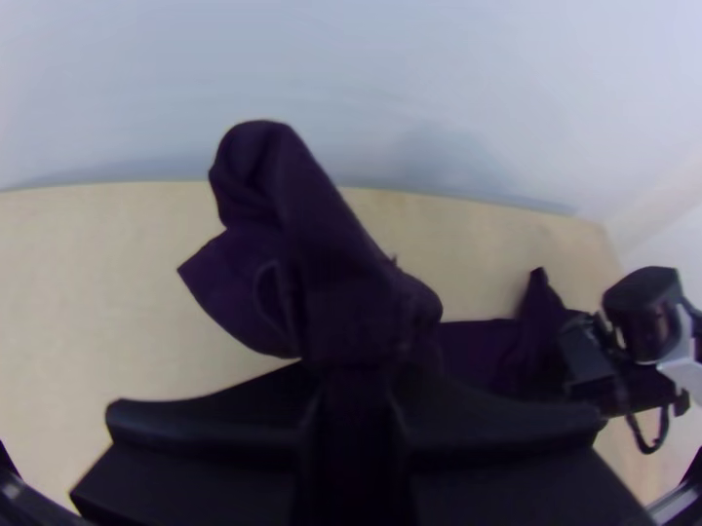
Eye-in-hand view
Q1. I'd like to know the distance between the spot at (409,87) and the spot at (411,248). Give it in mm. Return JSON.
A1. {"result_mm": 185}

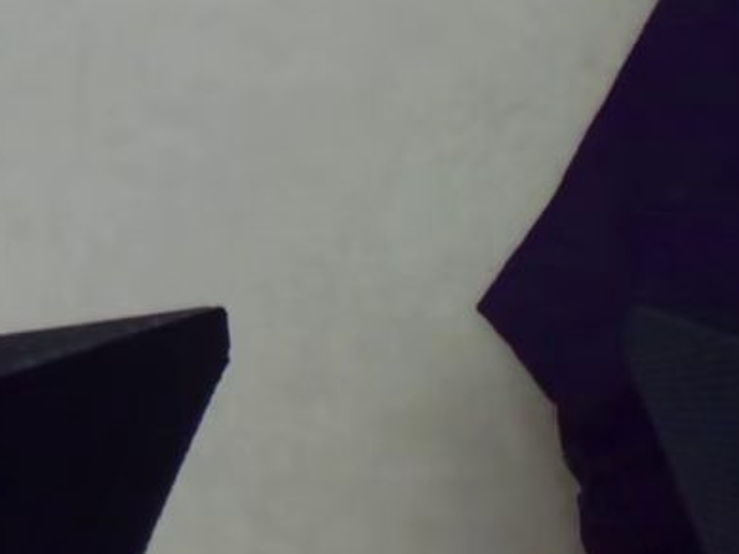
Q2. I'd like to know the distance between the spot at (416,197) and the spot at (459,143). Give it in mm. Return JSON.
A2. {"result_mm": 20}

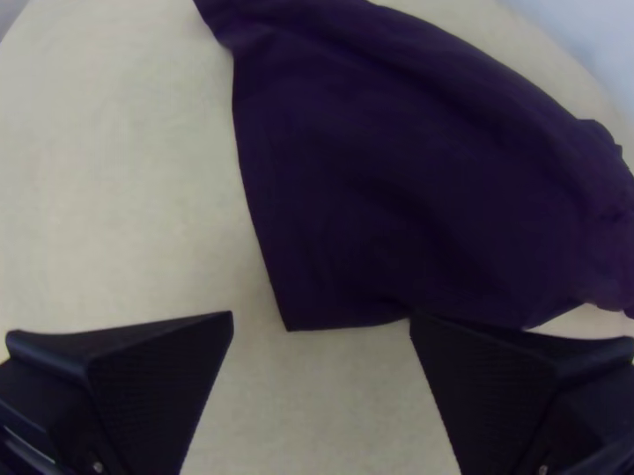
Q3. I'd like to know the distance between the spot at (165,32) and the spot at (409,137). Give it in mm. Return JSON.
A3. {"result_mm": 193}

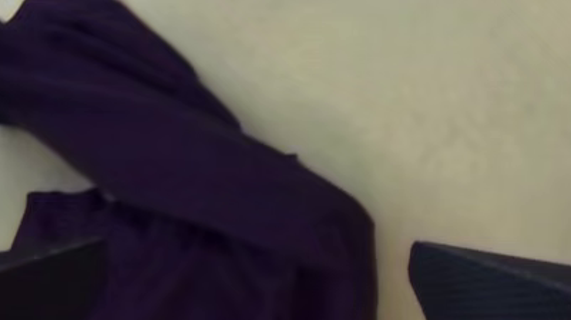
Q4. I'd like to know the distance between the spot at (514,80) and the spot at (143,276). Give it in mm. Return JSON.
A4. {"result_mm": 293}

